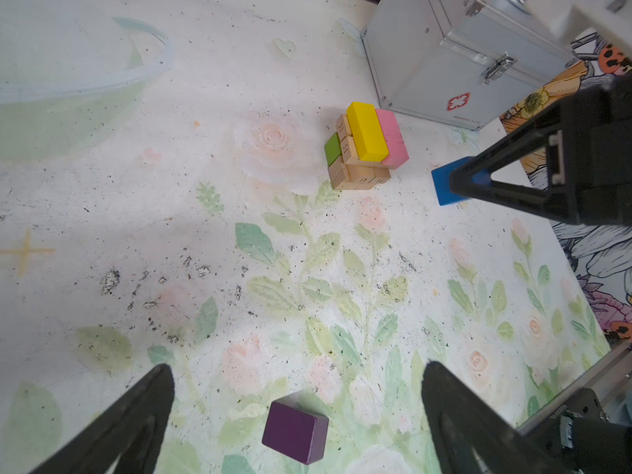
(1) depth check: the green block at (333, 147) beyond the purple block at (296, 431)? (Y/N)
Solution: Y
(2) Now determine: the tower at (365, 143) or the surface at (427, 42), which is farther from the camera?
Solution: In terms of distance to the camera, between the tower at (365, 143) and the surface at (427, 42) the larger belongs to the surface at (427, 42).
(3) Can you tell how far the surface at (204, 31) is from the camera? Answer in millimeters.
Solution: From the lens, the surface at (204, 31) is about 320 millimeters away.
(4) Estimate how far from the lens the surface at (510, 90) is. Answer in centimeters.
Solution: Along the camera's viewing axis, the surface at (510, 90) is 45.0 centimeters out.
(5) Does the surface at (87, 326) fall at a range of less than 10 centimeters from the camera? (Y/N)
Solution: N
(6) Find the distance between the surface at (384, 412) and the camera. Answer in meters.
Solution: The distance from the camera to the surface at (384, 412) is 0.278 meters.
